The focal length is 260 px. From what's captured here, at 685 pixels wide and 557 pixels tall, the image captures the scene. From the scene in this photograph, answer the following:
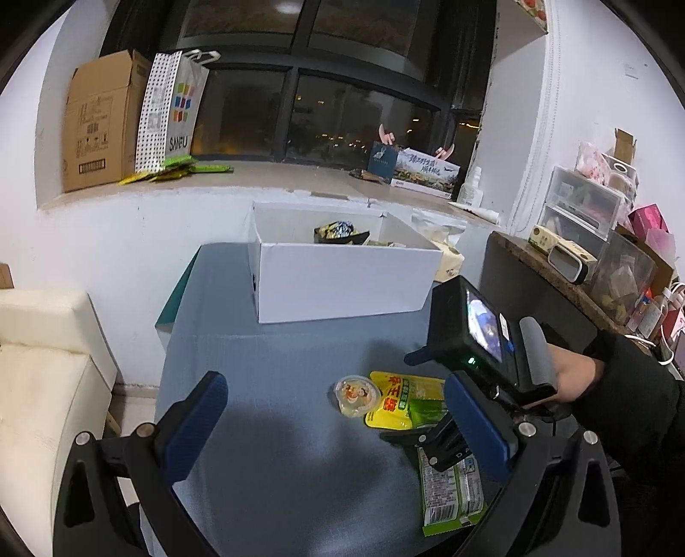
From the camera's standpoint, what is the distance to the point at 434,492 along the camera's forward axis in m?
0.177

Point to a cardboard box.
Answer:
(103, 124)

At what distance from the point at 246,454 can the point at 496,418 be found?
212 mm

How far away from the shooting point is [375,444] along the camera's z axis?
9.13 inches

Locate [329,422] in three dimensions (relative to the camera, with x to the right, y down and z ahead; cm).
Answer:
(-0.9, 12.8, 24.6)

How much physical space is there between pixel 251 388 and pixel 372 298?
0.716 feet

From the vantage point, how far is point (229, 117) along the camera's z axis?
79.2 centimetres

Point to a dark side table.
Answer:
(535, 274)

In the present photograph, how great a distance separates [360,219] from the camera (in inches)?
20.80

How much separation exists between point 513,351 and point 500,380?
0.030 metres

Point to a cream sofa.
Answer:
(39, 386)

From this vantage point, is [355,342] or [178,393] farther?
[355,342]

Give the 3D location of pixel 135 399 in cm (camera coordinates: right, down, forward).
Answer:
(-74.6, 37.9, 70.1)

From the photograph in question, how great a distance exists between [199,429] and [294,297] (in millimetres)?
271

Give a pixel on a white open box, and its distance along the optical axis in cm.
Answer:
(343, 279), 35.1 cm

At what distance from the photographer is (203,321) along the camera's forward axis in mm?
326

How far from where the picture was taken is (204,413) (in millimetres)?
82

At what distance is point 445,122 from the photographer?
96.0 centimetres

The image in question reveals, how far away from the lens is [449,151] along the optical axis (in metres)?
0.882

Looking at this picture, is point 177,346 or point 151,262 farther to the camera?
point 151,262

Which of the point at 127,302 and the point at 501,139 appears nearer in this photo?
the point at 127,302
